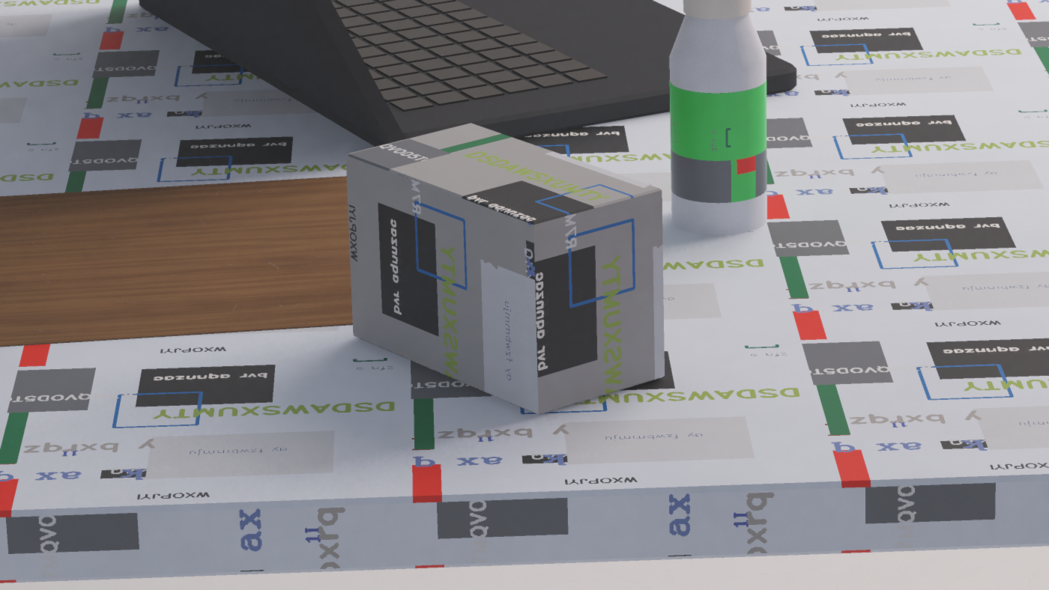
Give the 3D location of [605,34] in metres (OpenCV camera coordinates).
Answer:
(0.041, -0.133, 2.046)

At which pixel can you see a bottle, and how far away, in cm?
(718, 120), 175.4 cm

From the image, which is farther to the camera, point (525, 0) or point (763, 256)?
point (525, 0)

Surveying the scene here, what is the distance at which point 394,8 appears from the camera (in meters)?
2.101

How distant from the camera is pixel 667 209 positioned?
1809 millimetres

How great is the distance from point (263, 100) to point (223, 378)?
0.398 metres

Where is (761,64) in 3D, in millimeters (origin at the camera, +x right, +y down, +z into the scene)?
(104, -102, 1758)

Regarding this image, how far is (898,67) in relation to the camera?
79.50 inches

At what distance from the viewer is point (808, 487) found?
4.895ft

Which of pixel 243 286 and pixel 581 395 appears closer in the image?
pixel 581 395

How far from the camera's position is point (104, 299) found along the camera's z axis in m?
1.707

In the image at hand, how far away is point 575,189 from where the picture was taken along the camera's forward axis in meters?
1.576

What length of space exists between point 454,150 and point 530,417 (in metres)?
0.129

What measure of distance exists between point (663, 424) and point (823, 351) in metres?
0.103

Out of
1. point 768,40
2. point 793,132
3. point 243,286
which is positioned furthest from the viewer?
point 768,40

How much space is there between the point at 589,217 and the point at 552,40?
0.495 metres

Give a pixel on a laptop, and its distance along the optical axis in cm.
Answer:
(452, 59), 200.5 cm

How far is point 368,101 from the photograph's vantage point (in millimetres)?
1874

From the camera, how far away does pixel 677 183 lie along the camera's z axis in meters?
1.775
